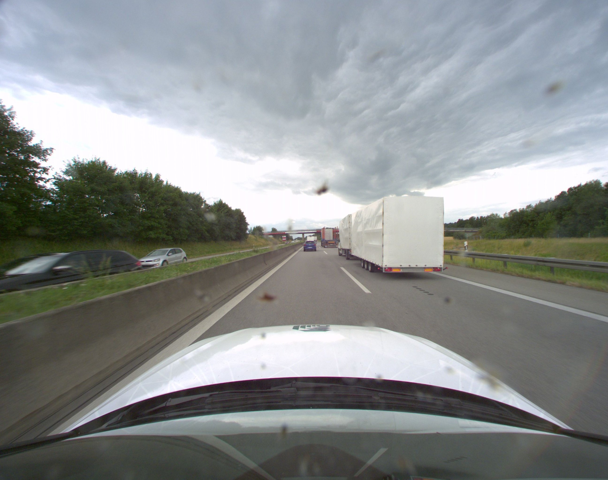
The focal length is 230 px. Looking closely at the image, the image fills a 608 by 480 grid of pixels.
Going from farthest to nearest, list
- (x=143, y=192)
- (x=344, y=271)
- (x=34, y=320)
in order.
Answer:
(x=143, y=192) > (x=344, y=271) > (x=34, y=320)

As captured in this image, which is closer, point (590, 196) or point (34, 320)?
point (34, 320)

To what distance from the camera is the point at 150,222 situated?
96.1 ft

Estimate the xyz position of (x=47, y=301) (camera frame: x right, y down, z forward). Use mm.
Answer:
(-3349, 793, 2927)

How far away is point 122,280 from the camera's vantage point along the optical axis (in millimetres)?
4340

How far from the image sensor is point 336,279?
8.53 m

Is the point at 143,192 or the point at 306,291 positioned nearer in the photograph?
the point at 306,291

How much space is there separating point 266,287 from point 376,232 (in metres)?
4.82

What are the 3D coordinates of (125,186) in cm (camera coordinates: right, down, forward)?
(-2089, -592, 2599)

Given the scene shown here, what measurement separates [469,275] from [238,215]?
62569mm

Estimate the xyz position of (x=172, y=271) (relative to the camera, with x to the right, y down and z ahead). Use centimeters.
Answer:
(-350, 84, 587)

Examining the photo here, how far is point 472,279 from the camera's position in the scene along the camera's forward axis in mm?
8122

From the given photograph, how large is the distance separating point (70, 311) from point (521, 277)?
466 inches

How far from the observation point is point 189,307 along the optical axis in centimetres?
452

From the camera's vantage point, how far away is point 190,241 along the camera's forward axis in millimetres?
43888

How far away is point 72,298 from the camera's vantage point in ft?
10.7

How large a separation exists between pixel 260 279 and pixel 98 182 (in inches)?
1017

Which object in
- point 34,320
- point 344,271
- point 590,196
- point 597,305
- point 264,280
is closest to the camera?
point 34,320

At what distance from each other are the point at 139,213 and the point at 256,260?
28022 mm

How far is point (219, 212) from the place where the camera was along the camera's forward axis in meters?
52.9

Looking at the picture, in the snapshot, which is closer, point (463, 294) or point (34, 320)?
point (34, 320)

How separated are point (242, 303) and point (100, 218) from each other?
2565cm

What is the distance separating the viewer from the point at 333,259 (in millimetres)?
17079
